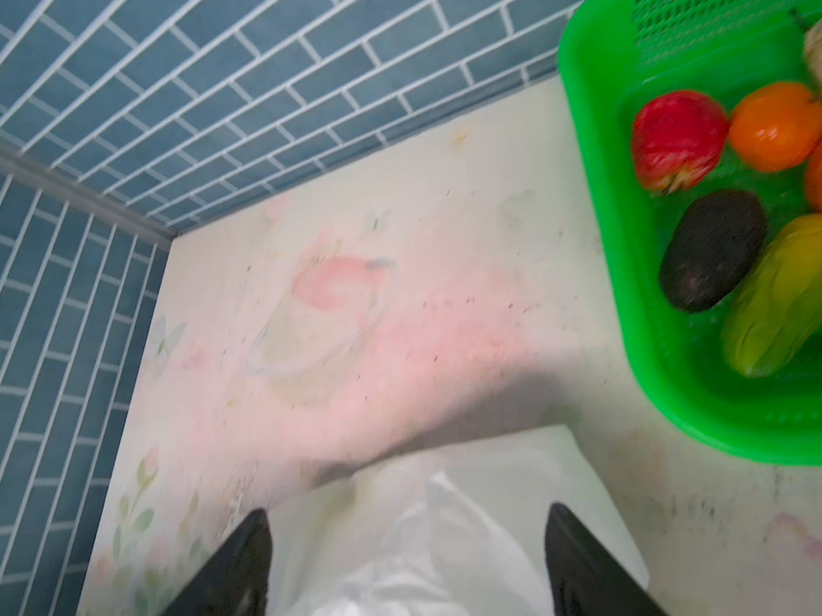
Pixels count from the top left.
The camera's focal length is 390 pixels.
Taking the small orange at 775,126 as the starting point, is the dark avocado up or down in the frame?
Down.
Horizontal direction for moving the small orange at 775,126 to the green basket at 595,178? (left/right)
Left.
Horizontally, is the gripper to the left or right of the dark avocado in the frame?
Left.
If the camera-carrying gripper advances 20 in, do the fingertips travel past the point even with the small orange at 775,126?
Yes.
